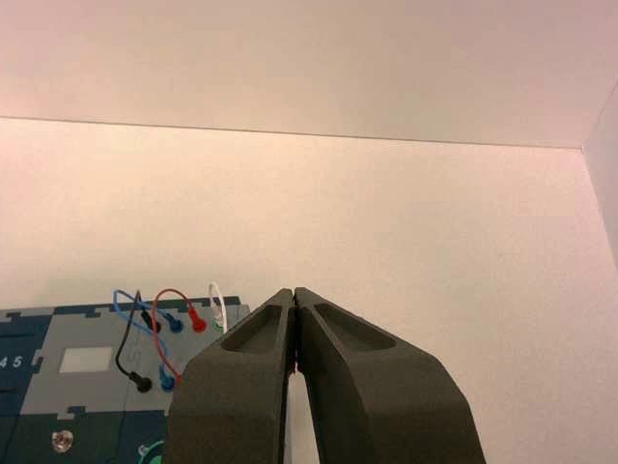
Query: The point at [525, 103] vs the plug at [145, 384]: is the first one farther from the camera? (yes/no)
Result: Yes.
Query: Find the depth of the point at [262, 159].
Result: 0.649 meters.
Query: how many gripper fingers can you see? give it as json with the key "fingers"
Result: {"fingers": 2}
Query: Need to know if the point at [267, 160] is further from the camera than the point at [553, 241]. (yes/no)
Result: Yes.
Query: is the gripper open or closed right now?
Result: closed, or very nearly
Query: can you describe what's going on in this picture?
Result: a dark gripper is pointing in from the bottom of the view over a pale, plain surface. at the lower left there's a blue and grey patterned board with coloured wires plugged into it. the rest of the scene is mostly empty.
